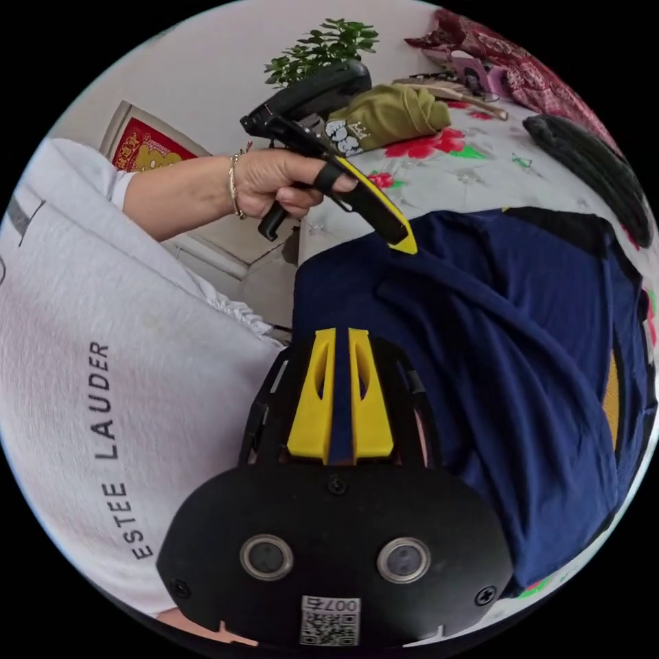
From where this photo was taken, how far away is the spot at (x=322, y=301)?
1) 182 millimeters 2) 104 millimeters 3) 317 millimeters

3

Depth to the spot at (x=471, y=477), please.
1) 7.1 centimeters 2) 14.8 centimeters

2

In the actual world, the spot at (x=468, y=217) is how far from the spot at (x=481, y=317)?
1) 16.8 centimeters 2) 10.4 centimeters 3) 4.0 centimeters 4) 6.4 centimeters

1

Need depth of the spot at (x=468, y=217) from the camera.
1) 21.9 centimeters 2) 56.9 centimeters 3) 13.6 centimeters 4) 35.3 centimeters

1

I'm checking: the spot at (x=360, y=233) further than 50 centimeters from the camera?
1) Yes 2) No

2

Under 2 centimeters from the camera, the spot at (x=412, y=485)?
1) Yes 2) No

2

